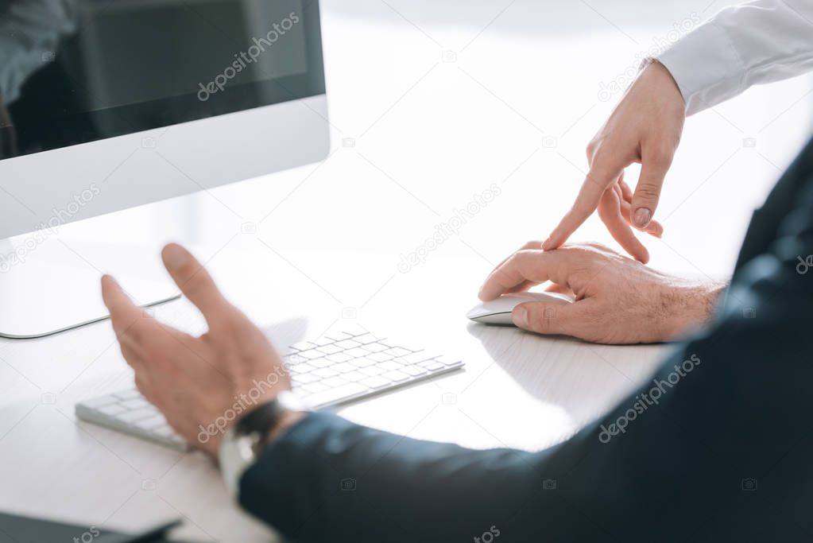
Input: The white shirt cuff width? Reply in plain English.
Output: It's about 65 millimetres across.
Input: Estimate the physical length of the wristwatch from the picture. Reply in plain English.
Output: 62 millimetres or so.
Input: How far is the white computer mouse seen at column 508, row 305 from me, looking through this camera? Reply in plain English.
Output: It's about 892 millimetres away.
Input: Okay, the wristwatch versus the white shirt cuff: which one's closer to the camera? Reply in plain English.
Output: The wristwatch is the nearer one.
